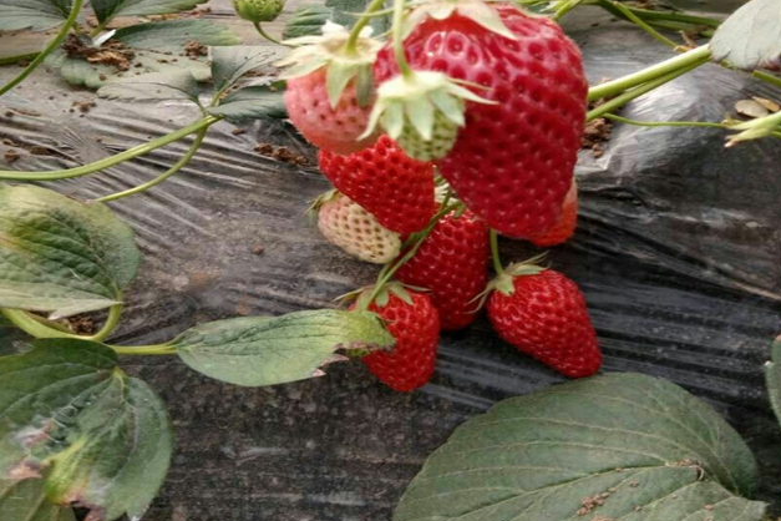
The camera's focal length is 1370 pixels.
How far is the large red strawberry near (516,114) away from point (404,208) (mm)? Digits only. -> 88
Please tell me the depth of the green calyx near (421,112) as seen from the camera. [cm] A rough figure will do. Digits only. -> 25
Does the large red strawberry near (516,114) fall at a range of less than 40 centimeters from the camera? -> yes
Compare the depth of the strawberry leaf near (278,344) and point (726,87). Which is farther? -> point (726,87)
